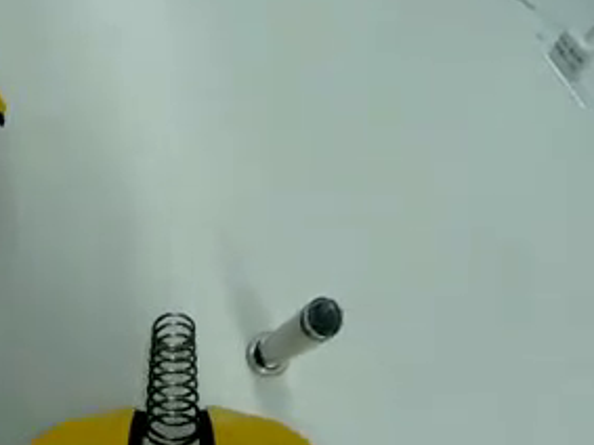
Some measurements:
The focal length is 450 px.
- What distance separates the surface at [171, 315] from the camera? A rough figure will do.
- 16 cm.
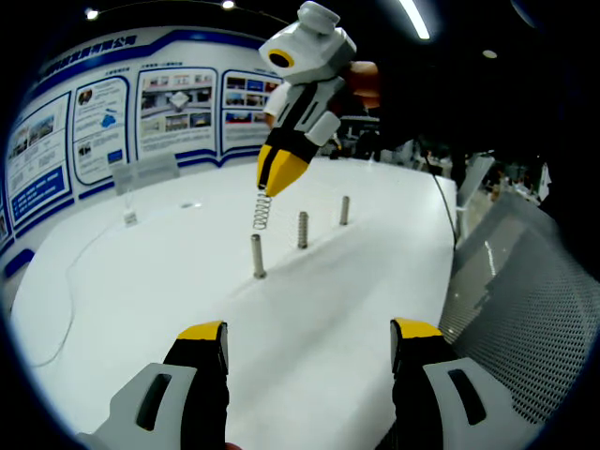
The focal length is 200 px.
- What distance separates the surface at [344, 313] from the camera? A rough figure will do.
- 20 cm.
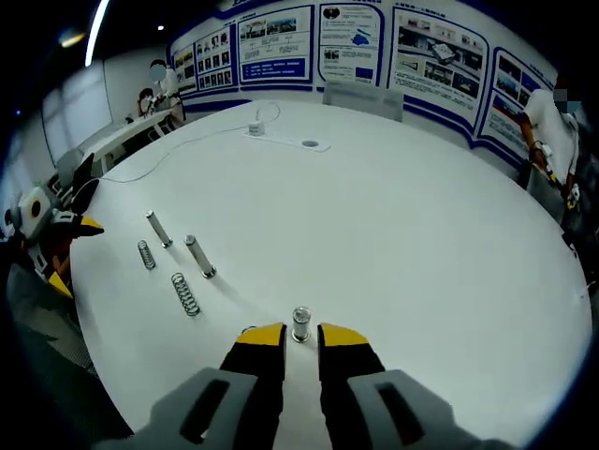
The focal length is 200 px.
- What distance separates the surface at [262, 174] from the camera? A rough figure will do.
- 35 cm.
